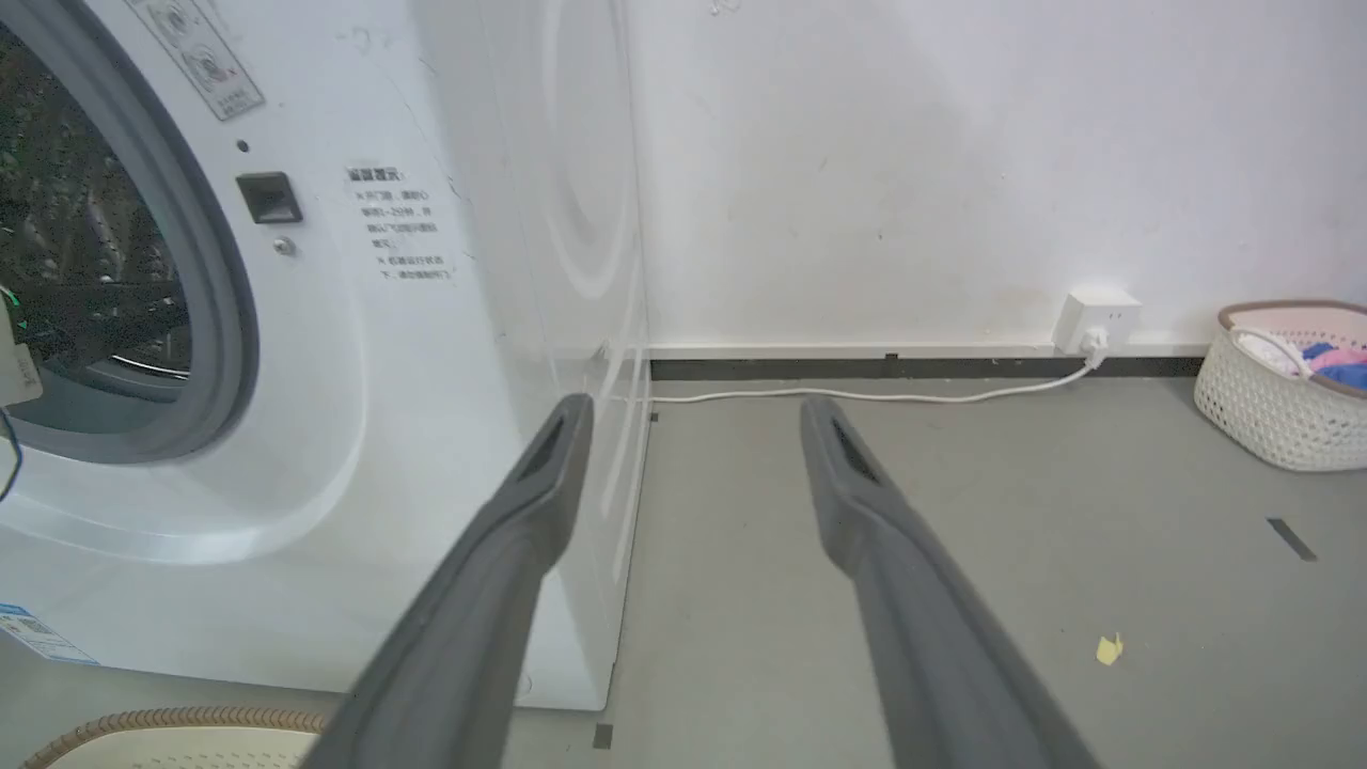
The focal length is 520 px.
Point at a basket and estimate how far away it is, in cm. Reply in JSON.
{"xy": [1260, 418], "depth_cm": 68.5}
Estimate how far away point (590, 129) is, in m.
0.42
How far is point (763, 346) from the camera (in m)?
0.85
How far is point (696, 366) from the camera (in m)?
0.87
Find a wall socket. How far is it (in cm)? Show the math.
Position in the image: (1098, 308)
Endpoints: (1058, 321), (1137, 321)
Span in the image = 1137 - 1058 = 79 px
Actual span ≈ 11.5 cm
Depth = focal length · actual span / span in the image = 520 · 11.5 / 79 = 75.7 cm
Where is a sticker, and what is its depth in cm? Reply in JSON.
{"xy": [225, 83], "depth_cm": 20.0}
